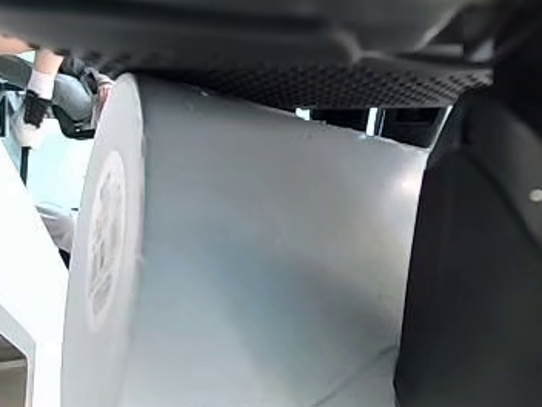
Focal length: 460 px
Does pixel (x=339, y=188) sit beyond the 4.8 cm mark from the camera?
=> yes
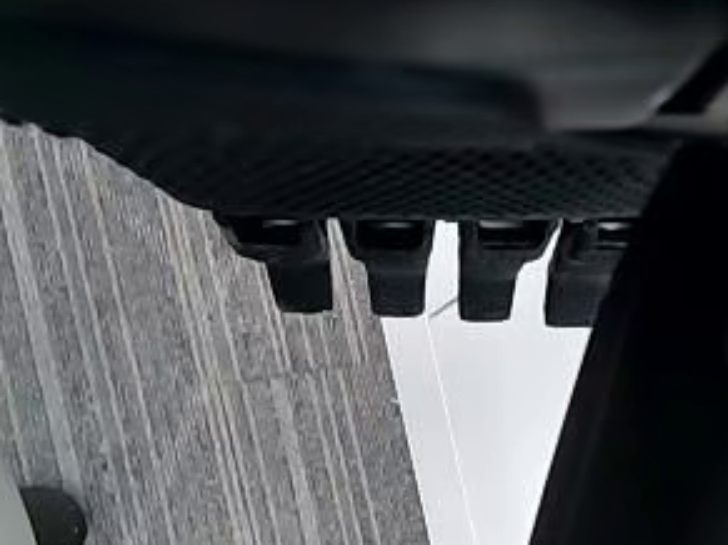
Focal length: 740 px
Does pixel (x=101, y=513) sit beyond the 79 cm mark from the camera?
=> no
